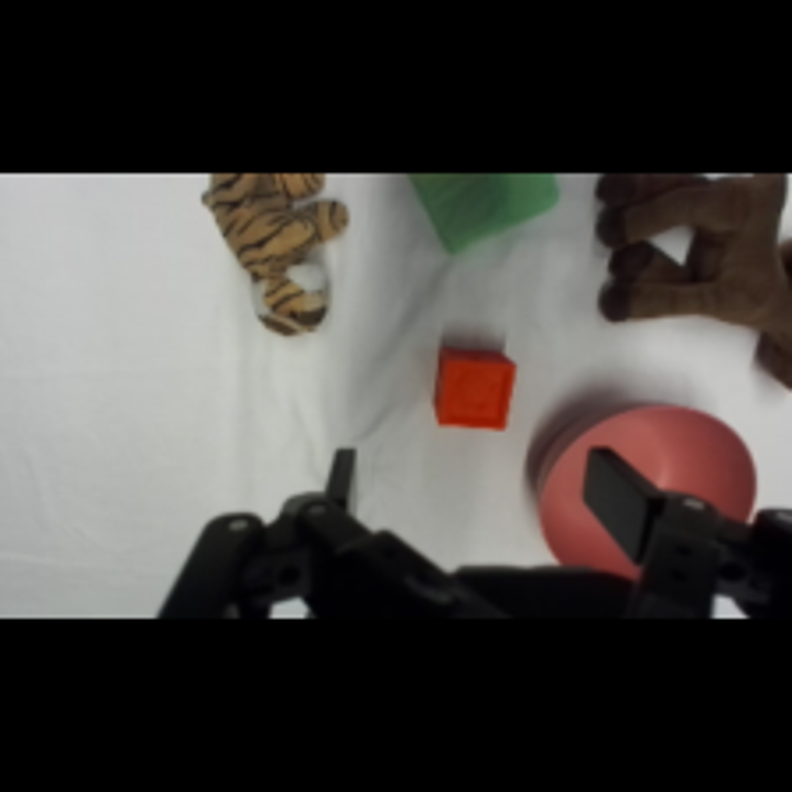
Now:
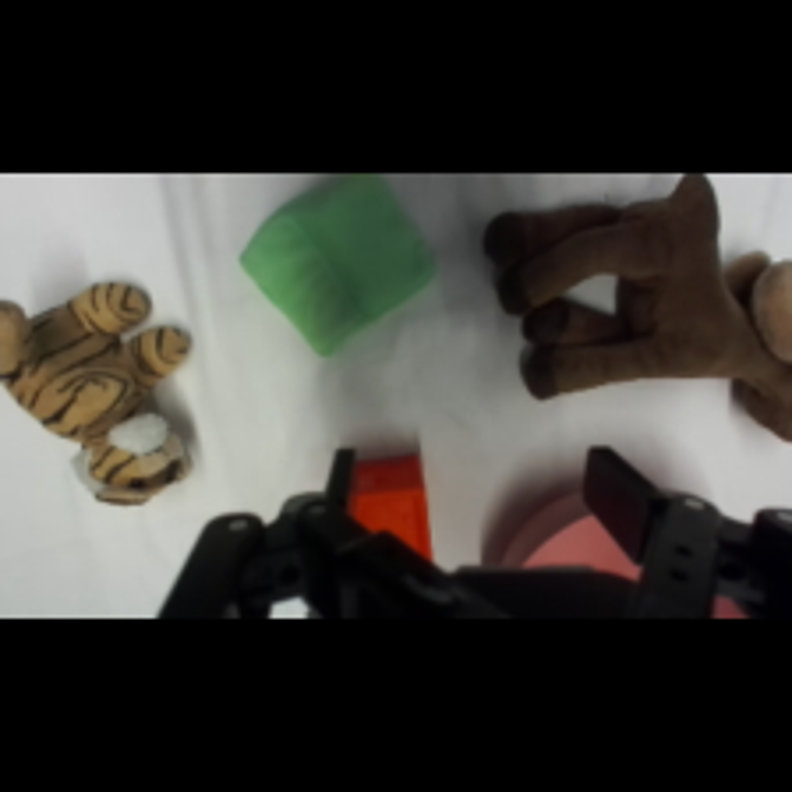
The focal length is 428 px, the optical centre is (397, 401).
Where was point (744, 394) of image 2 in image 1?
[767, 348]
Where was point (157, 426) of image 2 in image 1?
[320, 274]
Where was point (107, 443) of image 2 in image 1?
[284, 277]
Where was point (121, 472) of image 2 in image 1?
[289, 302]
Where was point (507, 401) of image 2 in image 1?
[582, 321]
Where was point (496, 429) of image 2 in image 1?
[568, 343]
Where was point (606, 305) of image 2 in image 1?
[678, 257]
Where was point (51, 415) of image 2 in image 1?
[255, 242]
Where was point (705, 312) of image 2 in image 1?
[760, 267]
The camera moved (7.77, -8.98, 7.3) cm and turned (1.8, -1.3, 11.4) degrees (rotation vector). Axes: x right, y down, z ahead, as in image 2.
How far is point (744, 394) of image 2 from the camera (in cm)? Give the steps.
In image 1: (767, 348)
Lens distortion: small
Corrected for the turn = (767, 348) rotated by (-1.8, 1.3, -11.4) degrees = (765, 287)
Parallax in y = 287 − 394 = -107 px
Pixels from centre = 287 − 401 = -114 px
Depth = (focal length × move down − pixels from centre × move ahead) ÷ parallax = (428 × (-8.98) − (-114) × 7.3) ÷ (-107) = (-3843.44 − (-832.2)) ÷ (-107) = -3011.24 ÷ (-107) = 28.1 cm
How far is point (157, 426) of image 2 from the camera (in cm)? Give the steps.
In image 1: (320, 274)
Lens distortion: small
Corrected for the turn = (320, 274) rotated by (-1.8, 1.3, -11.4) degrees = (309, 305)
Parallax in x = 309 − 157 = 152 px
Pixels from centre = 309 − 397 = -88 px
Depth = (focal length × move right − pixels from centre × move ahead) ÷ parallax = (428 × 7.77 − (-88) × 7.3) ÷ 152 = (3325.56 − (-642.4)) ÷ 152 = 3967.96 ÷ 152 = 26.1 cm
